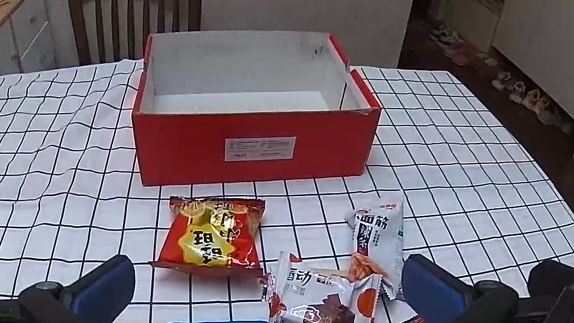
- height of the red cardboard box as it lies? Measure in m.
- It's 0.106 metres tall.
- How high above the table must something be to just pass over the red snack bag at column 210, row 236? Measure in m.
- Its top is 0.047 metres up.
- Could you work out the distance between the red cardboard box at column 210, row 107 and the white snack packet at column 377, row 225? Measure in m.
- Approximately 0.323 metres.
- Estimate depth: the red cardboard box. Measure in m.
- The red cardboard box sits about 0.625 metres away.
